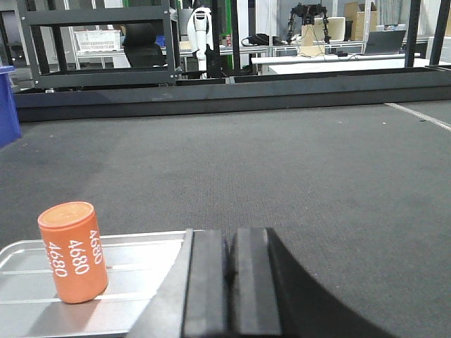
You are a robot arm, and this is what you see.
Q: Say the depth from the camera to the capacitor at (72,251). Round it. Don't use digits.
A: thirty centimetres
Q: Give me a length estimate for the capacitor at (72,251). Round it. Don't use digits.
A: nine centimetres
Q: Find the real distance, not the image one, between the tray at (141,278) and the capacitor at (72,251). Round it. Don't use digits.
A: eight centimetres
